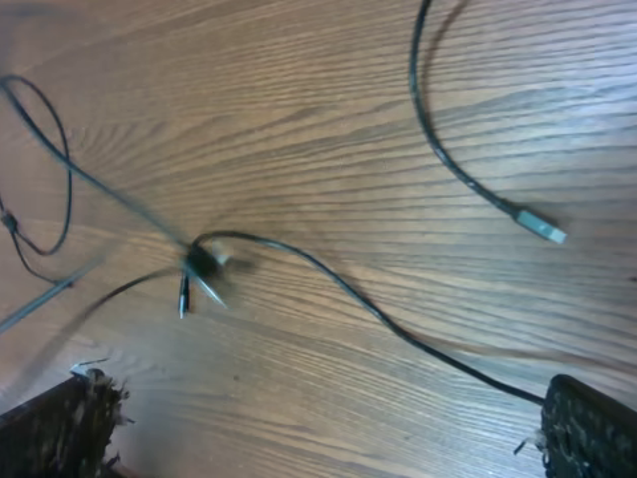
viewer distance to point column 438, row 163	28.4 cm
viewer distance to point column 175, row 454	53.6 cm
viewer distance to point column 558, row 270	25.3 cm
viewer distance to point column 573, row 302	25.1 cm
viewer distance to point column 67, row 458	7.8 cm
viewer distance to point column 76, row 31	50.0 cm
